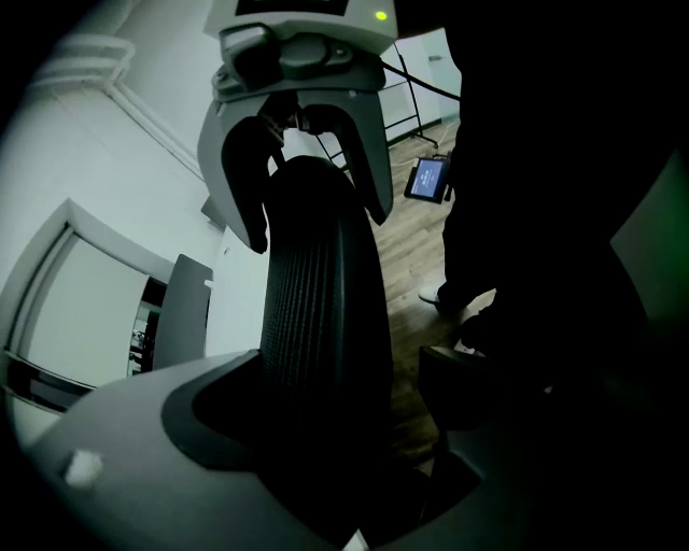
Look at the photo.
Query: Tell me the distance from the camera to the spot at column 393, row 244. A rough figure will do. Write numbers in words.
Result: One hundred twenty-nine centimetres
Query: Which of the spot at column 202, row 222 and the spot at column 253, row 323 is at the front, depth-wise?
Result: The spot at column 253, row 323
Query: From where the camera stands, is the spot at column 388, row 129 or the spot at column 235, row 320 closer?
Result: The spot at column 235, row 320
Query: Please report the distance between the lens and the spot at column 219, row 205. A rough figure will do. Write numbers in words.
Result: Eleven centimetres
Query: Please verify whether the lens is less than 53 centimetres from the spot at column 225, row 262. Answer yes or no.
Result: No
